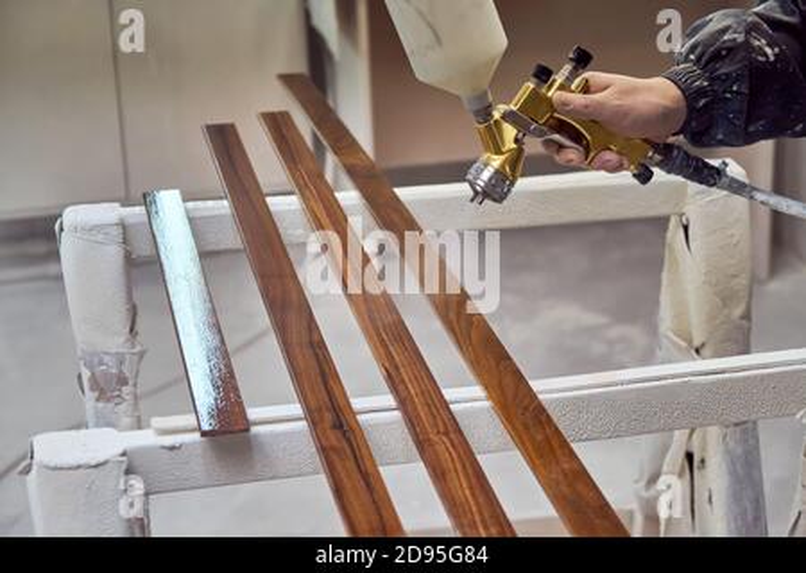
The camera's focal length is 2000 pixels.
Input: Between the white painted post at pixel 706,335 and the wooden plank at pixel 473,339, what's the distance in m?
Output: 0.52 meters.
Input: Which one's further back, the white painted post at pixel 706,335 or the wooden plank at pixel 473,339?
Output: The white painted post.
Input: Which is the more distant of the spot at pixel 624,398 and the spot at pixel 505,468?
Output: The spot at pixel 505,468.
Input: Taking 1 meter as the threshold, is the spot at pixel 102,375 beyond it from the camera? Yes or no?
Output: Yes.
Input: Is the gap between the camera and the spot at pixel 463,70 smaller than 3 meters? Yes or no?
Output: Yes.
